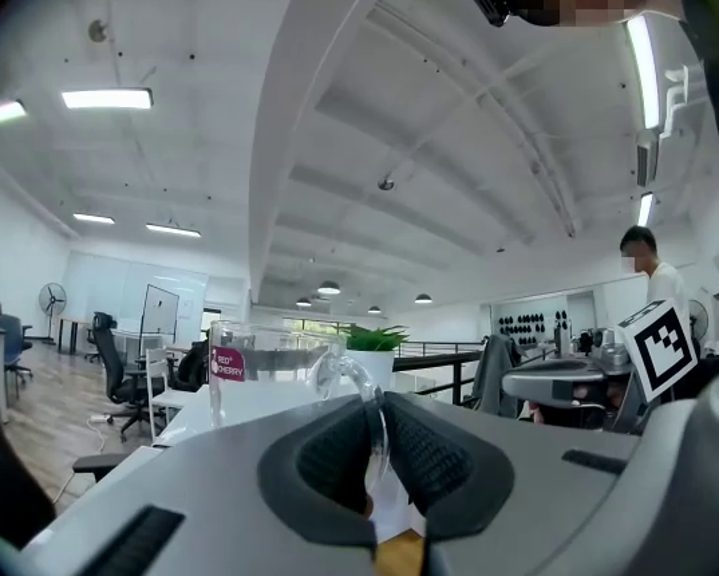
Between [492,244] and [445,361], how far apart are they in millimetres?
5135

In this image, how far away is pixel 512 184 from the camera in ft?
9.261

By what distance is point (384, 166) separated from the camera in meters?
3.005

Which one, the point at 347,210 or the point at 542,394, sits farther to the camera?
the point at 347,210

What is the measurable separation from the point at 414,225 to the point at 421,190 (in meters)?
1.065

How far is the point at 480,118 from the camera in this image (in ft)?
6.129

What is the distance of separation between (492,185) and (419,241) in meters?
2.388

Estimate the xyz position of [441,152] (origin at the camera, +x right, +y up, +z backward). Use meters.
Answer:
(1.168, 2.036, -2.549)

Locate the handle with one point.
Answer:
(360, 378)

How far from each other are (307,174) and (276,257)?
10.157 feet

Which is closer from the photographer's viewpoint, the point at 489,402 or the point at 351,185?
the point at 489,402

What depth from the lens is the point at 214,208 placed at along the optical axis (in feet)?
12.733

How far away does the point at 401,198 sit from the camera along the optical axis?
3.729 m

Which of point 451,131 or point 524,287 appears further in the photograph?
point 524,287

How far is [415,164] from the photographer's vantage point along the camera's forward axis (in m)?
2.832

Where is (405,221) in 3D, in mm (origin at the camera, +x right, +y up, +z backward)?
(999, 1491, -4338)

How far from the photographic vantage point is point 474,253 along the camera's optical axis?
526.9 cm

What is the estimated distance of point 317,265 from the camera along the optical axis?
6.264m
